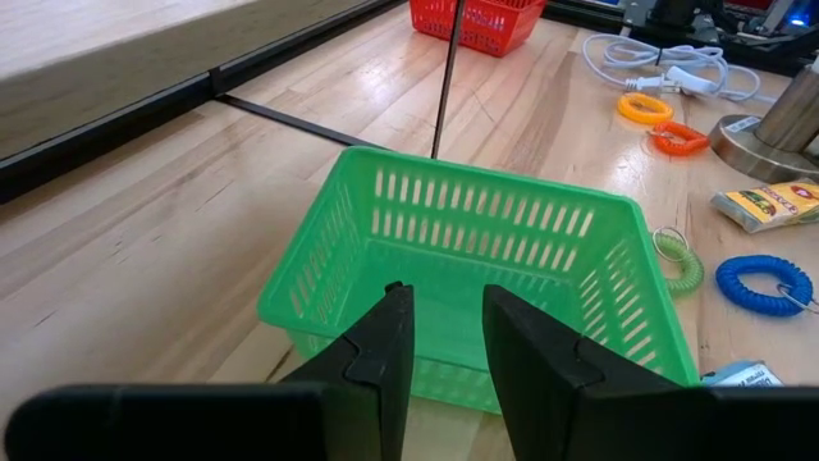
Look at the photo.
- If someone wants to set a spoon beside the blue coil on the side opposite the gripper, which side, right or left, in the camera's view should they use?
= right
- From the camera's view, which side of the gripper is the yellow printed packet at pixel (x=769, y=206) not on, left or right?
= left
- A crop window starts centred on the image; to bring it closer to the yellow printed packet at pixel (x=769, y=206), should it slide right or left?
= right
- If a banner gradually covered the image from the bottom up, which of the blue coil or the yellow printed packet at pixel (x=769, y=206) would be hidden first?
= the blue coil
